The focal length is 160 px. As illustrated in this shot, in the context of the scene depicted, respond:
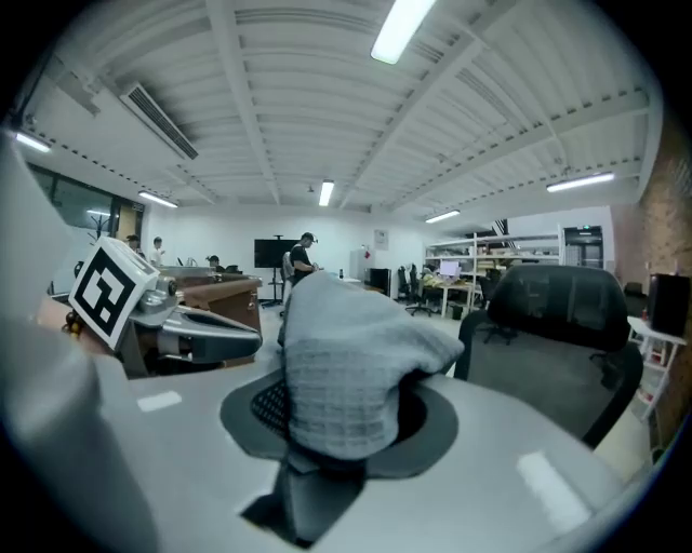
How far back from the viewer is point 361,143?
239.3 centimetres
